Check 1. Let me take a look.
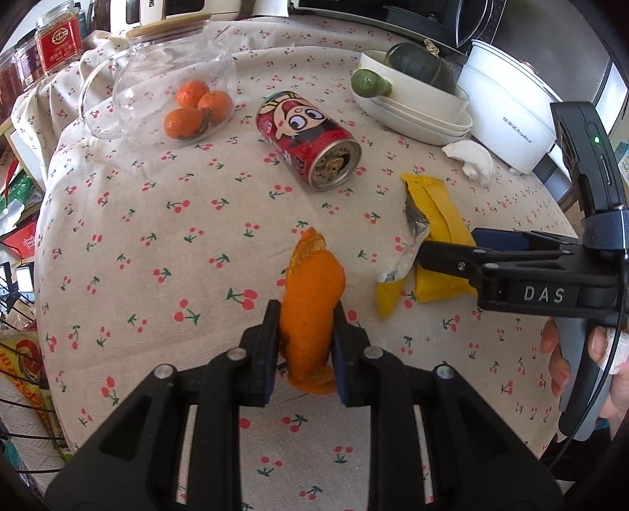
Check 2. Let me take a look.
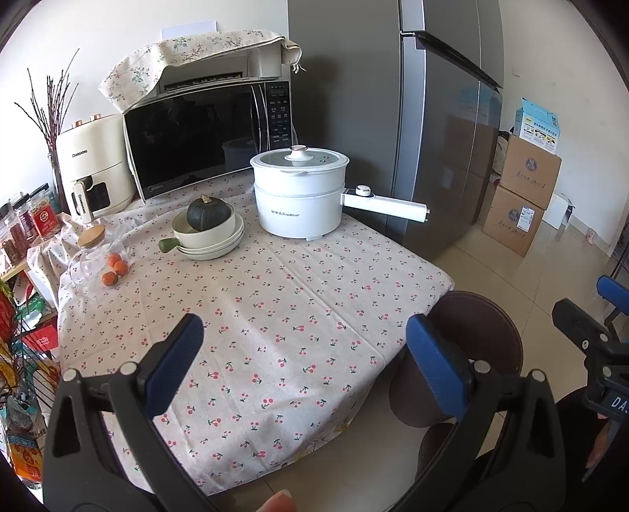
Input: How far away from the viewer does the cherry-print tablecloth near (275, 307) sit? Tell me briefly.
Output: Roughly 40.3 centimetres from the viewpoint.
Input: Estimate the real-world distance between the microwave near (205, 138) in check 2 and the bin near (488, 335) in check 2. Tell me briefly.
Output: About 84.0 centimetres apart.
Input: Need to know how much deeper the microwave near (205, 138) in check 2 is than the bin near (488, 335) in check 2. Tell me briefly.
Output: Close to 12.1 centimetres.
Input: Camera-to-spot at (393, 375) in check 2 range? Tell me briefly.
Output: About 57.3 centimetres from the camera.
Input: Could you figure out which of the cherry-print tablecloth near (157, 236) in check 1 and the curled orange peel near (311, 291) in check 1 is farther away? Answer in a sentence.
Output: I think the cherry-print tablecloth.
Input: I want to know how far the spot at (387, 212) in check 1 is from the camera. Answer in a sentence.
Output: The camera is 18.3 centimetres from the spot at (387, 212) in check 1.
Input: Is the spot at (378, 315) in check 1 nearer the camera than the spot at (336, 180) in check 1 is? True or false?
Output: True
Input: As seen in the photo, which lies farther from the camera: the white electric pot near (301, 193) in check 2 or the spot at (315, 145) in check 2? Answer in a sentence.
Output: The spot at (315, 145) in check 2, it's more distant.
